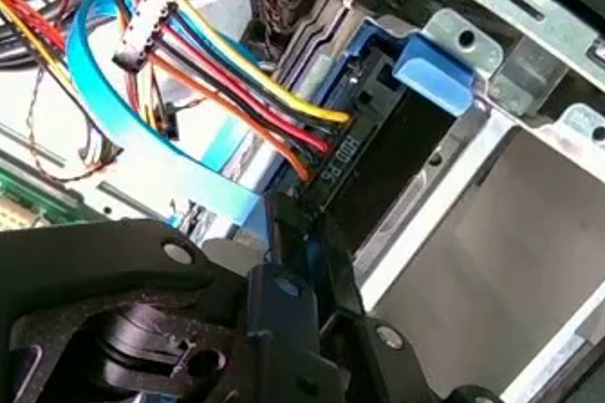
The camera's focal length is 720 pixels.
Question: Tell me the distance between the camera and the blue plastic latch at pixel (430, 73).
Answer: Around 0.14 m

